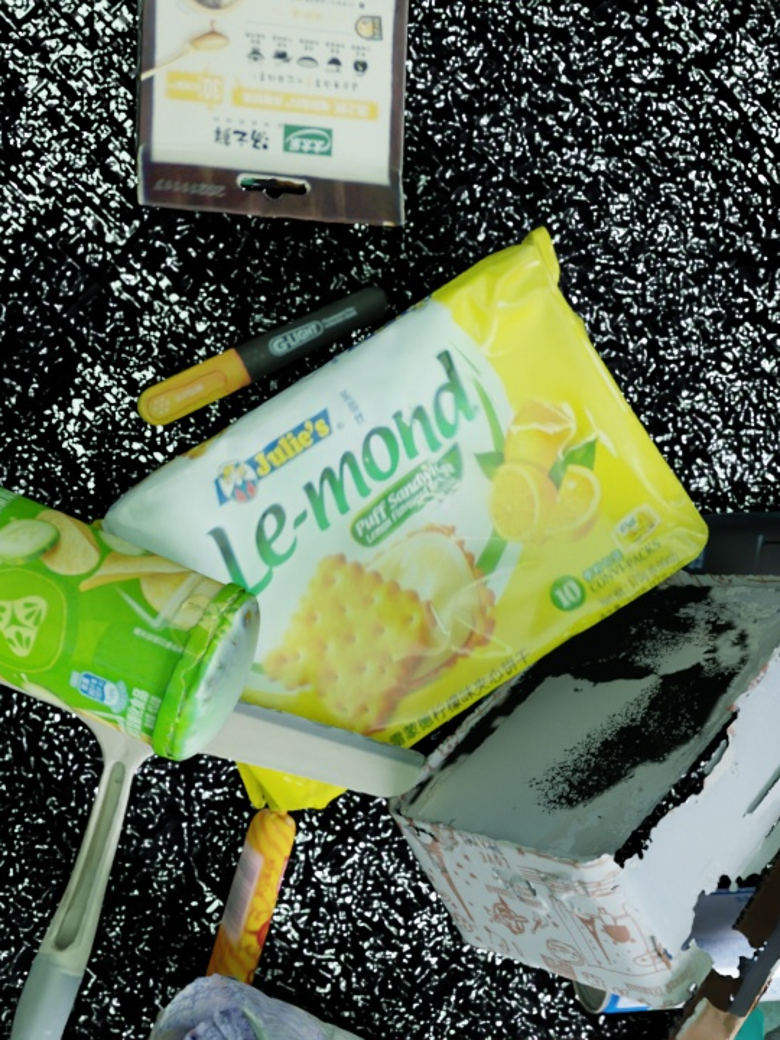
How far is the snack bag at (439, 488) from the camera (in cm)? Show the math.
Opposite edges: (106, 532), (552, 244)
Actual span ≈ 23.2 cm
Apparent span = sqrt((552 - 106)^2 + (532 - 244)^2) = 531 px
Focal length ≈ 1330 px
Distance from the camera = focal length * actual span / apparent span = 1330 * 23.2 / 531 = 58.1 cm
